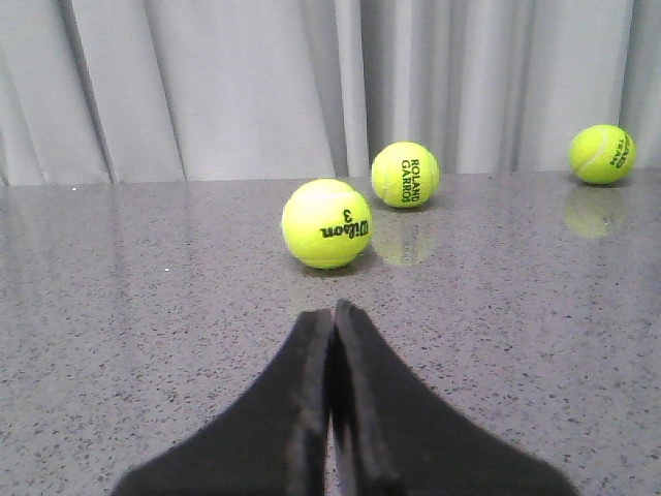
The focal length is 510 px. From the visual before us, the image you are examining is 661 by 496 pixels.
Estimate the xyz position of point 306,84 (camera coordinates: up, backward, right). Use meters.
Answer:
(0.172, -0.620, -0.031)

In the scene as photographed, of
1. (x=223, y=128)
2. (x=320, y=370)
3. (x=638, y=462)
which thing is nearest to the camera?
(x=320, y=370)

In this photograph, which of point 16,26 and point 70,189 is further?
point 70,189

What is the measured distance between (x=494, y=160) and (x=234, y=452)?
0.64 meters

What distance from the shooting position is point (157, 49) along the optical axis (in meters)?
0.62

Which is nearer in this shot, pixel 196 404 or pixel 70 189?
pixel 196 404

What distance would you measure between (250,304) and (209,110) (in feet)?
1.21

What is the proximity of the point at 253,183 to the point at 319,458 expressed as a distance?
1.974 feet

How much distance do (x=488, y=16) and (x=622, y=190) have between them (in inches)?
9.64

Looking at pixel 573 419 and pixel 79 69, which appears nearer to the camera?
pixel 573 419

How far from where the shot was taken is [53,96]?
2.078 ft

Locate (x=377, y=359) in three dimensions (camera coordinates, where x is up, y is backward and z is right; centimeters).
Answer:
(-2.5, -9.3, 0.8)

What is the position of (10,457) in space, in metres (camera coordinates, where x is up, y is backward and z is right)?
(-0.104, -0.227, -0.143)

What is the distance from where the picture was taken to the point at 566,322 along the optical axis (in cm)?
30.7

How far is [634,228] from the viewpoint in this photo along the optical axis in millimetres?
444

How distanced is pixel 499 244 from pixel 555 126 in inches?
11.37

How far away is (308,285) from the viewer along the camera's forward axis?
1.217 feet

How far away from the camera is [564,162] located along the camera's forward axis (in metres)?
0.65

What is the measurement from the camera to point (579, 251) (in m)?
0.41

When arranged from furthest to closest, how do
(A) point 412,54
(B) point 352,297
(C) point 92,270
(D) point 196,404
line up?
1. (A) point 412,54
2. (C) point 92,270
3. (B) point 352,297
4. (D) point 196,404

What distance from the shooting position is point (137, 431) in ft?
0.78

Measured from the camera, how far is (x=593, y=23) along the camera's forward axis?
0.58 meters

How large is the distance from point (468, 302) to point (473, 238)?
118mm
